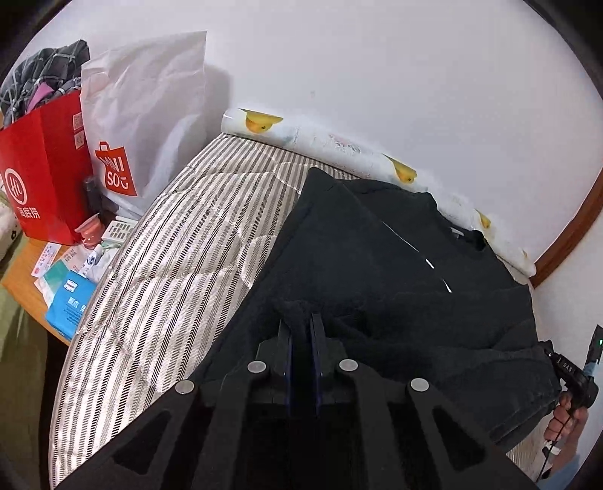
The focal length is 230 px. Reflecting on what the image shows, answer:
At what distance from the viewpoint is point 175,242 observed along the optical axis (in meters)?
0.169

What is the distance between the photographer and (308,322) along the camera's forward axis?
11.5cm

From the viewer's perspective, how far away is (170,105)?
0.230 m

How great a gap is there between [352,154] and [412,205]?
0.387ft

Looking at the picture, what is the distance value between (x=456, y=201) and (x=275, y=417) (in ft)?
1.649

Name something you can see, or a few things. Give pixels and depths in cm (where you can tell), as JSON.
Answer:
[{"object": "wooden side table", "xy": [22, 279]}, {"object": "striped mattress", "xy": [173, 248], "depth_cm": 16.5}, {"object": "white shopping bag", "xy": [139, 112], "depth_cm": 20.4}, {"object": "red paper bag", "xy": [41, 166]}, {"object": "black T-shirt", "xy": [377, 259]}]

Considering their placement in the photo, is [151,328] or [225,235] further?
[225,235]

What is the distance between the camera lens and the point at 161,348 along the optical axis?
12.0 cm

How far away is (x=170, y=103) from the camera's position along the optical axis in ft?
0.746

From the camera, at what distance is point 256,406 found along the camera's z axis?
6.4 cm

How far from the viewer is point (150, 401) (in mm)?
96

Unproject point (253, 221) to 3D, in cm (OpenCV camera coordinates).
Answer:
(-4.2, -3.6, 20.9)

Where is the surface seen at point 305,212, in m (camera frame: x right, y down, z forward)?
(0.006, -0.041, 0.193)

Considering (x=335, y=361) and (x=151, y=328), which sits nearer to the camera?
(x=335, y=361)

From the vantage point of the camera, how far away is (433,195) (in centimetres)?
36.4

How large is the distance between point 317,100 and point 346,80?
2.32 inches

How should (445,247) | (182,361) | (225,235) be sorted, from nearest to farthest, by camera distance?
(182,361)
(225,235)
(445,247)

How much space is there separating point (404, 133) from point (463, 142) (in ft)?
0.433
